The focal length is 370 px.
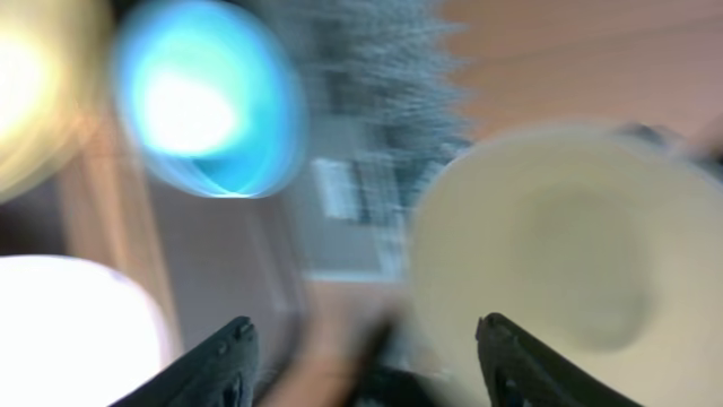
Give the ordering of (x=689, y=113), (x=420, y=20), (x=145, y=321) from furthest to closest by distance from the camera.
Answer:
(x=689, y=113)
(x=420, y=20)
(x=145, y=321)

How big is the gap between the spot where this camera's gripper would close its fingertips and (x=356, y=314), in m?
0.380

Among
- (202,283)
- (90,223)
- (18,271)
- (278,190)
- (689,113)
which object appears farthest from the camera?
(689,113)

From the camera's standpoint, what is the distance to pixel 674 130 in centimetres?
68.6

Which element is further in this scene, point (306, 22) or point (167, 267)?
point (306, 22)

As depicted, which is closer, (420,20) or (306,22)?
(306,22)

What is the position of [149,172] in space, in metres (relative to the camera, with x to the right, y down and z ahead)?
(-0.134, -0.020, 0.227)

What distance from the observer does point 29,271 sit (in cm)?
17.4

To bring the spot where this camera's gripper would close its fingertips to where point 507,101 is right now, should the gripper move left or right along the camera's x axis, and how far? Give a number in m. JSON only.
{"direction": "right", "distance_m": 0.304}

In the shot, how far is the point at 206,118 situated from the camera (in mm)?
263

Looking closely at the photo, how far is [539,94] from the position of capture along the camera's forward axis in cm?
74.6

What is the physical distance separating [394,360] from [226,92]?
37.6cm

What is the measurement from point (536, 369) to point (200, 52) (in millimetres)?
264

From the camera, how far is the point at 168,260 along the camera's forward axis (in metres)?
0.238

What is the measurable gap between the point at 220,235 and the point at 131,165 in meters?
0.081

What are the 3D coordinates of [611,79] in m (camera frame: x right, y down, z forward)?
(0.471, -0.237, 0.692)

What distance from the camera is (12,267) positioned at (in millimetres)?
169

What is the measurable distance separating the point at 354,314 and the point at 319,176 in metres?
0.216

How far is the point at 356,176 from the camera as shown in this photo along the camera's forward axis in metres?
0.305

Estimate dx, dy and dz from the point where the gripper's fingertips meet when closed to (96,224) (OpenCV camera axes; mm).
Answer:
(-146, -23, 105)

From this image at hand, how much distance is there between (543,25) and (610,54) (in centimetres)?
13.3

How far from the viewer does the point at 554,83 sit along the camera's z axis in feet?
2.392

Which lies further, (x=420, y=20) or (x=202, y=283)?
(x=420, y=20)

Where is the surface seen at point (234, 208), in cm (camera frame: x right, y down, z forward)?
(-10.2, 0.3, 28.8)

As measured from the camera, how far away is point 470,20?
2.437ft

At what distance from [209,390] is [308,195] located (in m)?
0.264

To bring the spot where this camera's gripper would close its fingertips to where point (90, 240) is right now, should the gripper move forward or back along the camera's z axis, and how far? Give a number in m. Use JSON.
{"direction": "forward", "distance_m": 0.102}
